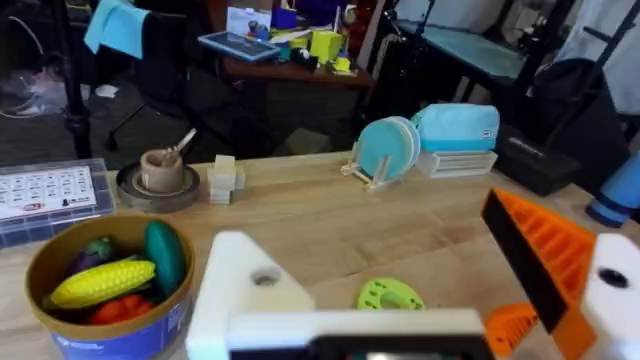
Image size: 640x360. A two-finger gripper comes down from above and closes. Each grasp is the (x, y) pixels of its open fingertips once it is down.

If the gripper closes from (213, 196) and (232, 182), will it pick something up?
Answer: No

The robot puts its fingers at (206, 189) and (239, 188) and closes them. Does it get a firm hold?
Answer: Yes

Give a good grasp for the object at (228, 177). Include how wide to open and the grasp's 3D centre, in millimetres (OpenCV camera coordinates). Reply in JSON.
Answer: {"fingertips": [[197, 185], [245, 184]], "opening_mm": 75, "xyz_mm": [-154, 2, 586]}

